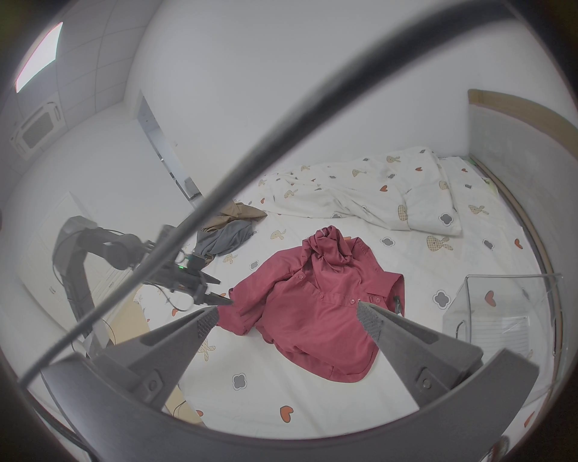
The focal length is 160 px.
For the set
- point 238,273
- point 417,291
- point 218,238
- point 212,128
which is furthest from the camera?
point 212,128

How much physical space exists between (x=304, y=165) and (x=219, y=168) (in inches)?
43.02

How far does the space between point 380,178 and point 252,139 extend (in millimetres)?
1071

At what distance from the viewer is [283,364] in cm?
30.0

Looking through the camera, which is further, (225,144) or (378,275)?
(225,144)

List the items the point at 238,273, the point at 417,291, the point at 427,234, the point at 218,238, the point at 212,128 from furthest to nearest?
the point at 212,128, the point at 218,238, the point at 238,273, the point at 427,234, the point at 417,291

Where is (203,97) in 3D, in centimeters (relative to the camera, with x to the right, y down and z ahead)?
(-81.4, -127.3, 107.3)

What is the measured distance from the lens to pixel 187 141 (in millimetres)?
1599

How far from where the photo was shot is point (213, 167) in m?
1.695

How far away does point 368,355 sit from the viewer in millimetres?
228

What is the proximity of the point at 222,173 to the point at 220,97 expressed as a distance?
836mm

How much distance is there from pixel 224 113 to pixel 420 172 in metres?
1.524

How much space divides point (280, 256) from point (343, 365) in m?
0.368

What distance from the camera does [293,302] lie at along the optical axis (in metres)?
0.376

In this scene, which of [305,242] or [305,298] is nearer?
[305,298]

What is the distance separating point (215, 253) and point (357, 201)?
0.702 meters

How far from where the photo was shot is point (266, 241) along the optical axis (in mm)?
711

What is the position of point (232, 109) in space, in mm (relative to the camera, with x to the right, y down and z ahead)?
(-473, -1031, 1070)

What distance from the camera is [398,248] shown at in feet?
1.361

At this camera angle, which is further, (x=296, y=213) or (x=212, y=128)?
(x=212, y=128)

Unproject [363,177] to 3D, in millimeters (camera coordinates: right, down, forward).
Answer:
(373, -268, 708)

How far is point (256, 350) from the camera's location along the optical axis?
0.348 meters

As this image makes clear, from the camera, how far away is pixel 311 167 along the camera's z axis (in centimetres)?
107.2
